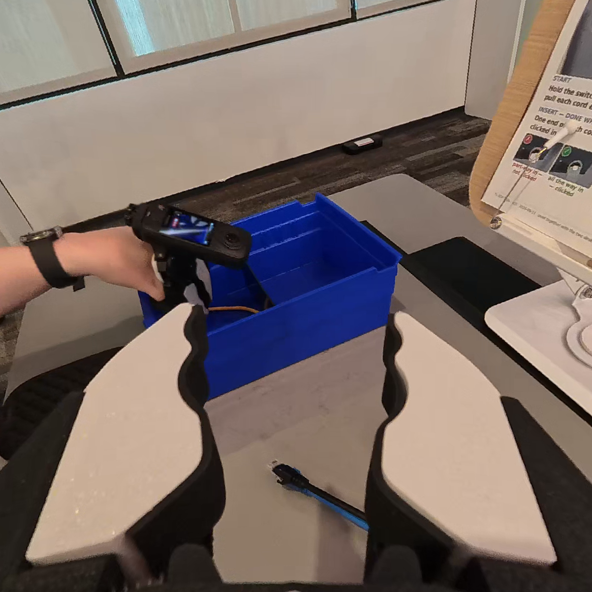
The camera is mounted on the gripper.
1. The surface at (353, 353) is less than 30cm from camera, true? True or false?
false
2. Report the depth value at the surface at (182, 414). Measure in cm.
8.0cm
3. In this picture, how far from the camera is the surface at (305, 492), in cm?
33.4cm
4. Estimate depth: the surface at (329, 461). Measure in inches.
14.4in
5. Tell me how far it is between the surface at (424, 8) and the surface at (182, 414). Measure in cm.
360.5cm
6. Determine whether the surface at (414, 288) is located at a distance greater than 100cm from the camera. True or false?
false
